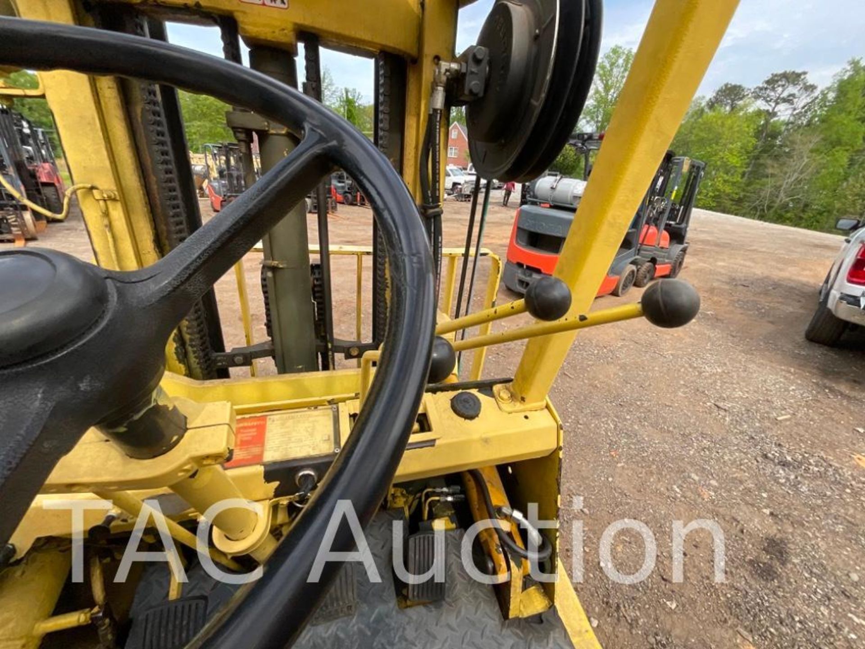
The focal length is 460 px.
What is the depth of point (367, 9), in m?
0.58
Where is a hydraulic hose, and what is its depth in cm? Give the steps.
Location: (502, 533)
Edge pixels: (469, 469), (539, 562)
Apparent span = sqrt((539 - 469)**2 + (562 - 469)**2) = 116 px
Physical span ~ 16.9 cm
Distance from the camera = focal length * physical span / apparent span = 460 * 16.9 / 116 = 67.0 cm
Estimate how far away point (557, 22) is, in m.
0.51
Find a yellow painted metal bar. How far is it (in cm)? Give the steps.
Location: (552, 326)
Edge pixels: (453, 347), (642, 309)
Apparent span = sqrt((642 - 453)**2 + (347 - 309)**2) = 193 px
Physical span ~ 21.2 cm
Distance from the camera = focal length * physical span / apparent span = 460 * 21.2 / 193 = 50.5 cm
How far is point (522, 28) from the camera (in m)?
0.55
